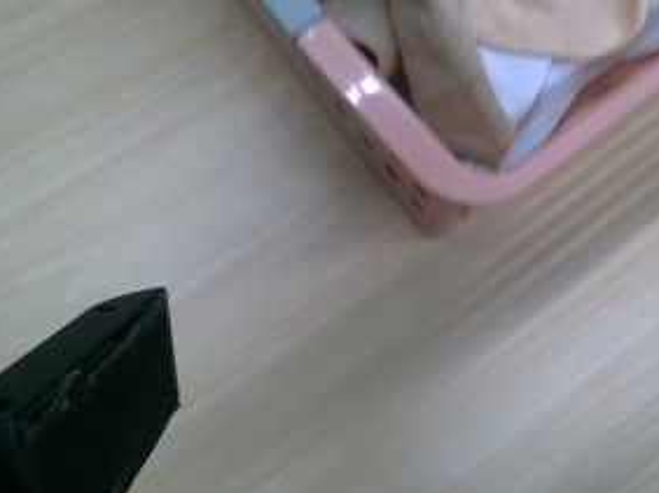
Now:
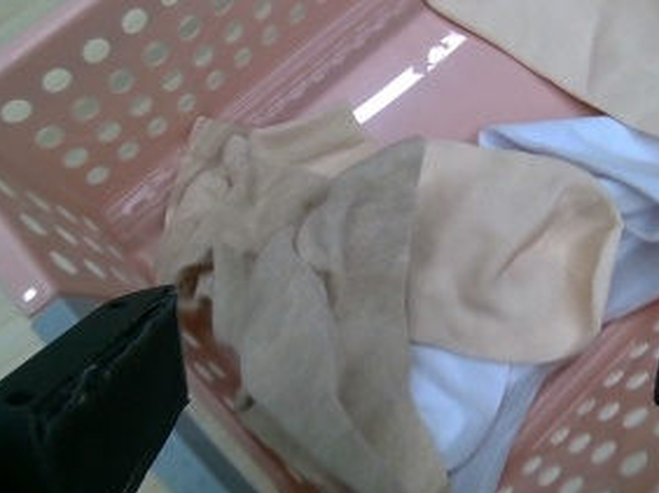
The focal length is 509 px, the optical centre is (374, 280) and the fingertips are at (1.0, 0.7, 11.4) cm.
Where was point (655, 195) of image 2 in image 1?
out of view
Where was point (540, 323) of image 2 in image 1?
[586, 16]
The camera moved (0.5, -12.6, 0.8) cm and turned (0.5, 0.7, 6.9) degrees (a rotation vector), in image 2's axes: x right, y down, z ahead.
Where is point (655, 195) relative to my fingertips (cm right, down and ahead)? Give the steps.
Same point in image 1: out of view, so can't triangulate
Depth by eye ≈ 18.3 cm
Right of the camera = (x - centre x) × depth / focal length = (655 - 374) × 18.3 / 509 = 10.1 cm
Down from the camera = (y - centre y) × depth / focal length = (195 - 280) × 18.3 / 509 = -3.1 cm
Offset = (right, down, depth) - fingertips = (10.1, -3.1, 18.3) - (1.0, 0.7, 11.4) = (9.1, -3.8, 6.9) cm
If I closed now, would that point be between the fingertips? no
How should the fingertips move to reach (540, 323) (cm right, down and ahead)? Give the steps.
Same point in image 1: (586, 16)
Lens distortion: small
Without the rotation = (586, 16) rotated by (-0.5, -0.7, -6.9) degrees = (545, 0)
Parallax in y = 0 - 323 = -323 px
Pixels from centre = 0 - 280 = -280 px
Depth = (focal length × move down - pixels from centre × move ahead) / parallax = (509 × (-12.6) - (-280) × 0.8) / (-323) = (-6413.4 - (-224)) / (-323) = -6189.4 / (-323) = 19.2 cm
Right of the camera = (x - centre x) × depth / focal length = (540 - 374) × 19.2 / 509 = 6.3 cm
Down from the camera = (y - centre y) × depth / focal length = (323 - 280) × 19.2 / 509 = 1.6 cm
Offset = (right, down, depth) - fingertips = (6.3, 1.6, 19.2) - (1.0, 0.7, 11.4) = (5.3, 0.9, 7.8) cm
If I closed now, would that point be between the fingertips? no
